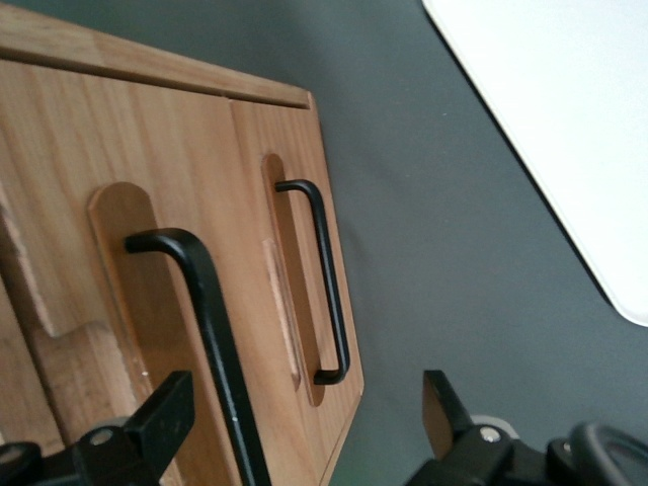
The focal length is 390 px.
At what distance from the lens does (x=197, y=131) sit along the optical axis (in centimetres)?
21.4

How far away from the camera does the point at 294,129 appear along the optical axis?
0.342 meters

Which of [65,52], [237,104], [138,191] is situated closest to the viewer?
[65,52]

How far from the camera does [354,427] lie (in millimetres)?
496

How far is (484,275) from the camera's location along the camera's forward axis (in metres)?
0.393

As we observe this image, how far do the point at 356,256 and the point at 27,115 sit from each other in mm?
337

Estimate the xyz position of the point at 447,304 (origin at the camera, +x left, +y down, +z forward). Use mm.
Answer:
(-125, 65, 413)

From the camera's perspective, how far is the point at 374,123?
1.273 ft

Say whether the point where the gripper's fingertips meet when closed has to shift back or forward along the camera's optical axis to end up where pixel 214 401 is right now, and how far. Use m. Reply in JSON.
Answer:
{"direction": "forward", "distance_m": 0.032}

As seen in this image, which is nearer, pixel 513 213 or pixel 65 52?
pixel 65 52

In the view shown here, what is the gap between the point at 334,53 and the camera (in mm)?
382

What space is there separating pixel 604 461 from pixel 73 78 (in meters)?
0.200

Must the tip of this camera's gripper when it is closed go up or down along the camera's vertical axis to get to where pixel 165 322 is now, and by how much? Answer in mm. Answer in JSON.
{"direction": "up", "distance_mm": 19}

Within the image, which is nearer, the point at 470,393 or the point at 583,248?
the point at 583,248

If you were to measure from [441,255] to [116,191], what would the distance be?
1.049ft

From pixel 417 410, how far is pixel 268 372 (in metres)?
0.271

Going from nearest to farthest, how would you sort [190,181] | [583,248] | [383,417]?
[190,181], [583,248], [383,417]

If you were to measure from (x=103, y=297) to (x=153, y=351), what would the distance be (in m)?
0.032

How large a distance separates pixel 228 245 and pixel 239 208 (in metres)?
0.028

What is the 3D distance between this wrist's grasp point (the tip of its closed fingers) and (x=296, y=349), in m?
0.154

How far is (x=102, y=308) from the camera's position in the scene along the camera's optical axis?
14.6 centimetres

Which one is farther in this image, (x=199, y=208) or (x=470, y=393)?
(x=470, y=393)

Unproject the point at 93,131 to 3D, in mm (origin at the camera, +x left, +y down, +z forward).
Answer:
(92, -44, 151)

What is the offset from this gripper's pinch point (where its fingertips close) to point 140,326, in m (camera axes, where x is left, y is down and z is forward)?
(0.067, -0.019, 0.003)

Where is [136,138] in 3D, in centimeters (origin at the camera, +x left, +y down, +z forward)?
(8.5, -4.7, 17.1)

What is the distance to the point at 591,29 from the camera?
31.1 centimetres

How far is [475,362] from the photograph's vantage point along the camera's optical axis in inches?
16.55
